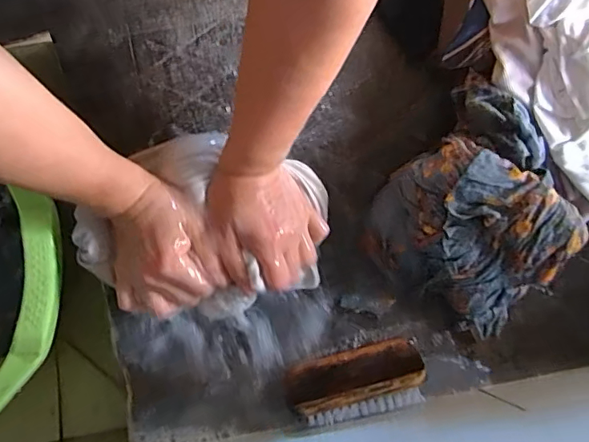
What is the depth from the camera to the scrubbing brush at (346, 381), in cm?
46.3
